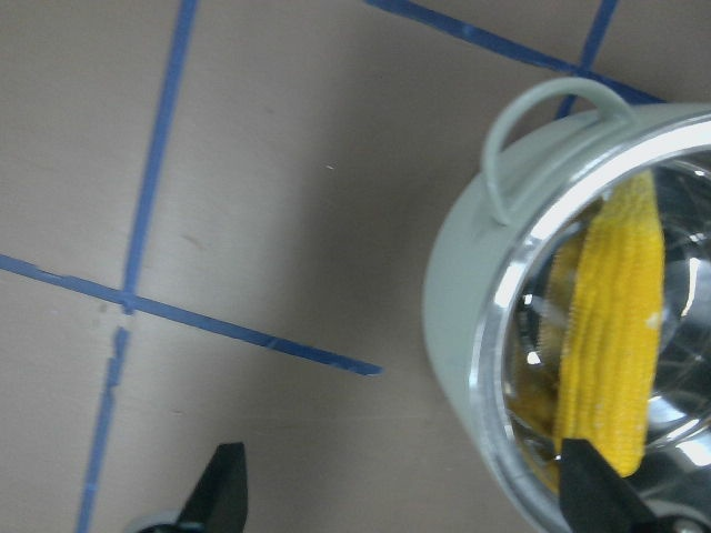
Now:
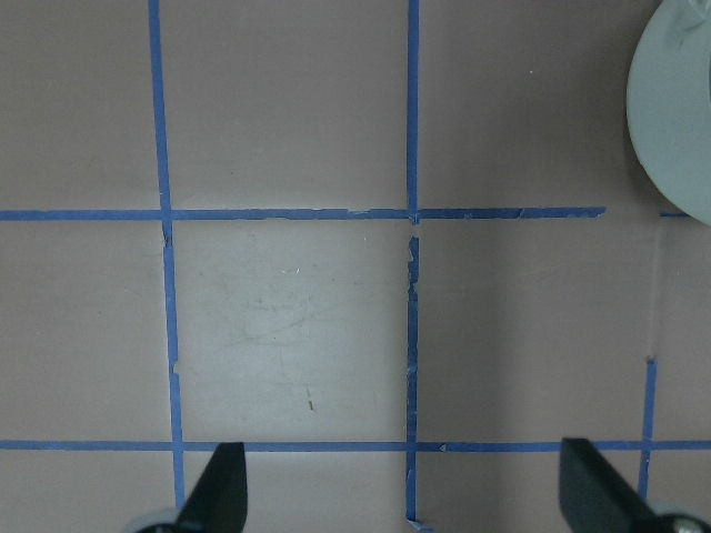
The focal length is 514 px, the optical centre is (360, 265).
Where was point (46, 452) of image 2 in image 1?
out of view
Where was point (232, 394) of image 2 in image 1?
out of view
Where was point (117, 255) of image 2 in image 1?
out of view
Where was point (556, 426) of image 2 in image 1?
out of view
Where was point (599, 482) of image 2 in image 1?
on the gripper
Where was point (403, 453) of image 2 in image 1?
out of view
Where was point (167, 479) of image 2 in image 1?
out of view
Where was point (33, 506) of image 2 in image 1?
out of view
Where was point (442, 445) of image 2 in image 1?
out of view
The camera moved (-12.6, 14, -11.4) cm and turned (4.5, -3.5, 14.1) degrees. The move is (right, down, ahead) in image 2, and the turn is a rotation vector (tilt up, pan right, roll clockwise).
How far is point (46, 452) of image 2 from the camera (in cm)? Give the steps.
Same point in image 1: out of view, so can't triangulate
Estimated depth ≈ 53.5 cm
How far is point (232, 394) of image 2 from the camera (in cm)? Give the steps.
Same point in image 1: out of view, so can't triangulate
Estimated depth ≈ 52.3 cm
